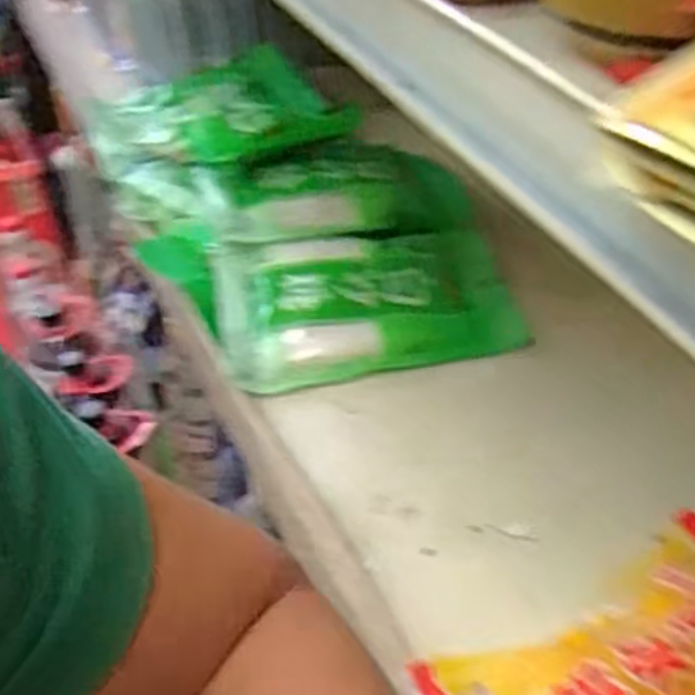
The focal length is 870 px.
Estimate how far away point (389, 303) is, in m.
0.69
